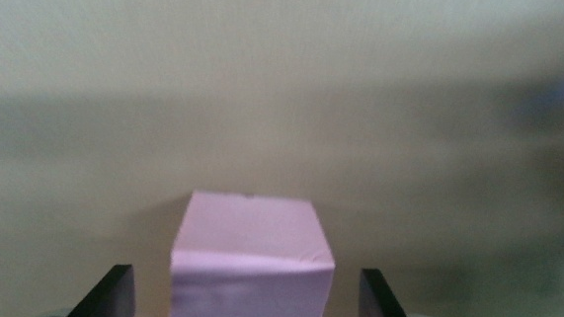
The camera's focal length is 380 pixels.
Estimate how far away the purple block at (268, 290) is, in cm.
14.4
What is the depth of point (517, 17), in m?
0.181
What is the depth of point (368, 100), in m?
0.186
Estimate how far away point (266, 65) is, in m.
0.179
